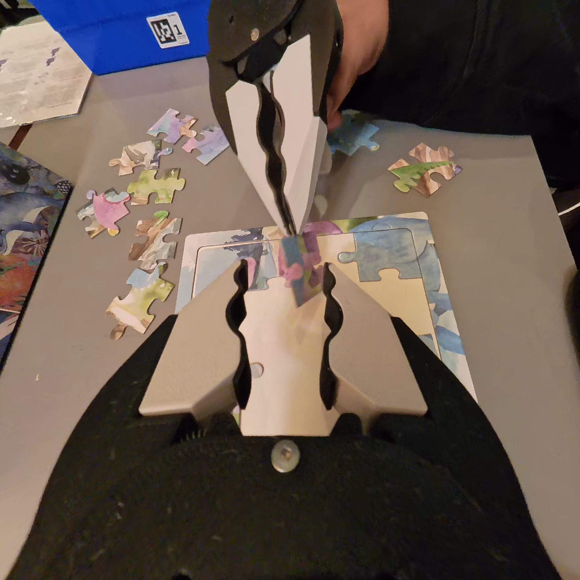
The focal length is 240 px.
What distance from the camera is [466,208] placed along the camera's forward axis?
0.671ft

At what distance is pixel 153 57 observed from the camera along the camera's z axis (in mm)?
333

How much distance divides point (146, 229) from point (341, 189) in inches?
7.62

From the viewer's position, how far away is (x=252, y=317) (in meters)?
0.195

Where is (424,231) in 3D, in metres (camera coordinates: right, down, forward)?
(0.112, -0.048, 0.202)

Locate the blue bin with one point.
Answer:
[119,34]

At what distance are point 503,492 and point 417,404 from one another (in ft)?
0.067

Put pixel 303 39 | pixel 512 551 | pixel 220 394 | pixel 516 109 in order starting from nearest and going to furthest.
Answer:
pixel 512 551 < pixel 220 394 < pixel 303 39 < pixel 516 109

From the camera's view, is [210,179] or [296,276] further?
[210,179]

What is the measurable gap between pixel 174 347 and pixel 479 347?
19.0cm

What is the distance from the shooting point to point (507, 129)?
220 millimetres

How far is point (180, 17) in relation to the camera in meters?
0.295

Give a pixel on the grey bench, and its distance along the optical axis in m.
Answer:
(219,194), 0.245 m

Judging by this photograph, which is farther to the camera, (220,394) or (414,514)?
(220,394)

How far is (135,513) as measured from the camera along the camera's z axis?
0.043 metres

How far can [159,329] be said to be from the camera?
0.087m

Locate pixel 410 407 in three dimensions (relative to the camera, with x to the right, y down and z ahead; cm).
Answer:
(3.1, 3.0, 6.3)

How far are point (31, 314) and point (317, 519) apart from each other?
0.302 metres

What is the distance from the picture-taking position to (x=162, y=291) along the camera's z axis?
0.214 m
